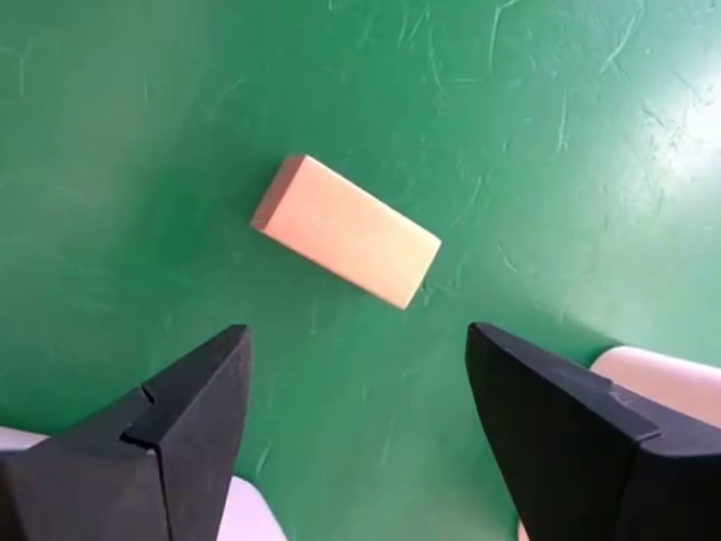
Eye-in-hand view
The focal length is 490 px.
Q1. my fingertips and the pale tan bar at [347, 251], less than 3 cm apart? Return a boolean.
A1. False

